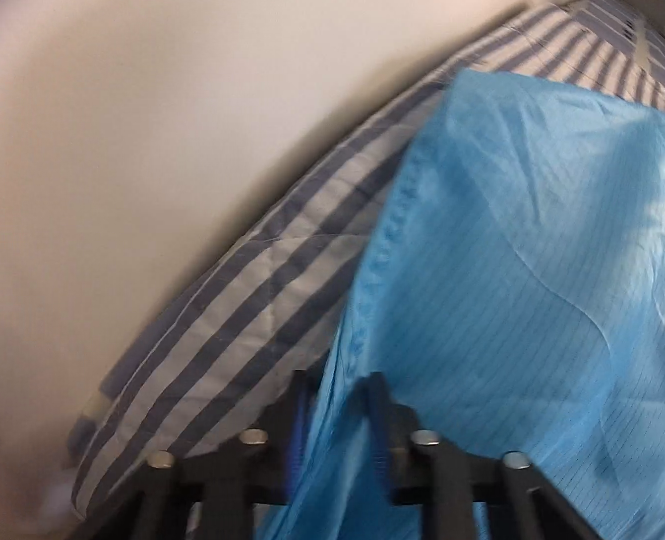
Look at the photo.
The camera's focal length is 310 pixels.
Check whether the distance from the camera to the surface at (333,523) is below 0.04 meters. Answer yes or no.
no
For this image, determine the depth of the surface at (501,274). Measure in m.
0.112 meters
Give me the range from the camera to the surface at (483,445). Measure in m.
0.089 meters
Camera distance of the surface at (142,304), in m?
0.146 meters
